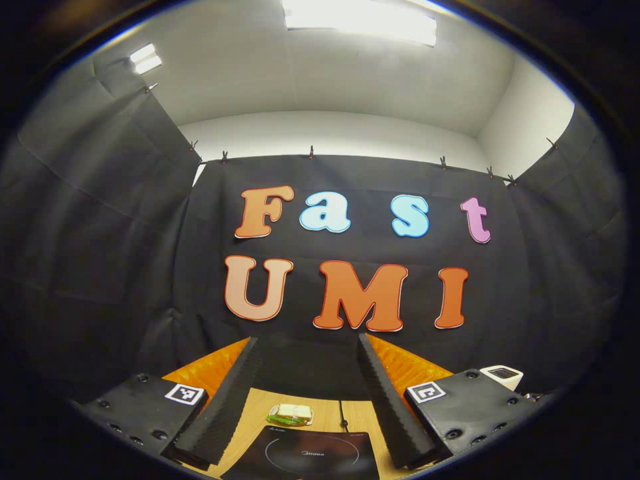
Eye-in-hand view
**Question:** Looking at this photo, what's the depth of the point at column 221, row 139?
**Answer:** Somewhere near 197.2 centimeters.

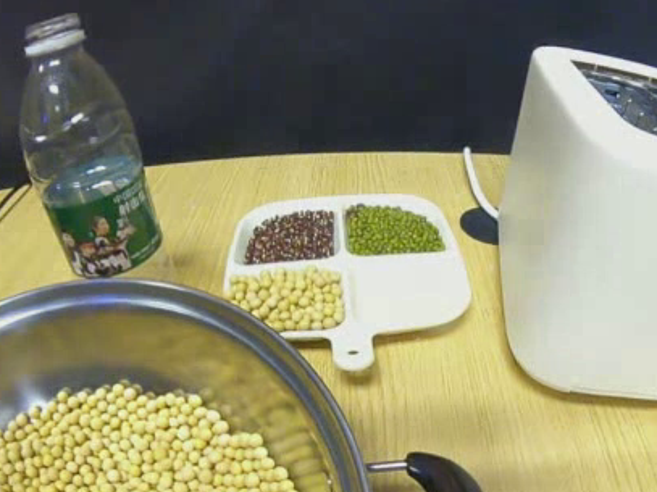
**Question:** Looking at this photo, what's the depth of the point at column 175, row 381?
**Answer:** Somewhere near 23.7 centimeters.

